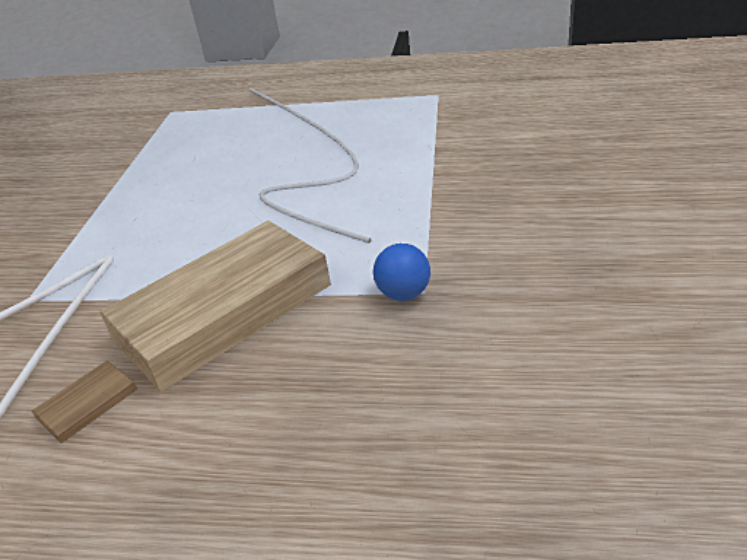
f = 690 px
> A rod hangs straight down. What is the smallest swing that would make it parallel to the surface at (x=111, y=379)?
90 degrees
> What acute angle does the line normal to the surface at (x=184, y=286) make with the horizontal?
90 degrees
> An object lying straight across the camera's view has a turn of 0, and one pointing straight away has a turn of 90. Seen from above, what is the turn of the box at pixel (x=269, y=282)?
42 degrees
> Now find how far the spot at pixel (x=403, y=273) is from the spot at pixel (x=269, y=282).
0.092m
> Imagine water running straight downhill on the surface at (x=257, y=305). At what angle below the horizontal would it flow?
89 degrees
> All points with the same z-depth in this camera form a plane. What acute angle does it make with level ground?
52 degrees
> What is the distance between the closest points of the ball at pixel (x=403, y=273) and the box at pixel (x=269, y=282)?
0.036m
